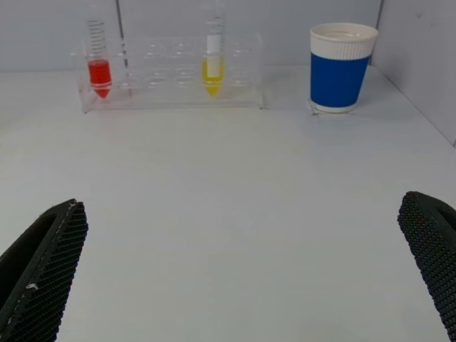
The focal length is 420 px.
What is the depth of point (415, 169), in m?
0.412
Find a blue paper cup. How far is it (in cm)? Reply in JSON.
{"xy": [342, 41], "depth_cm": 45.7}
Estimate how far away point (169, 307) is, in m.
0.281
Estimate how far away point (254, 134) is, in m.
0.478
